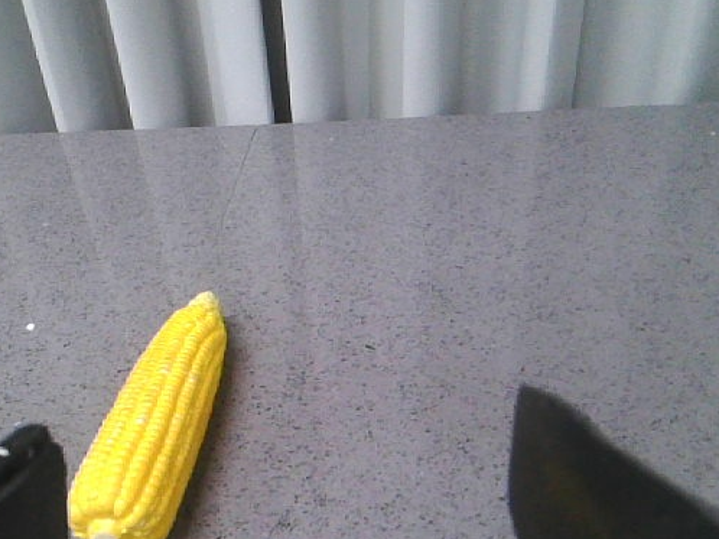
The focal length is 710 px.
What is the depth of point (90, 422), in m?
0.41
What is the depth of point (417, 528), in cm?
33.2
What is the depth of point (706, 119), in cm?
65.9
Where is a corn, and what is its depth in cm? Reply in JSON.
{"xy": [133, 473], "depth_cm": 31.3}
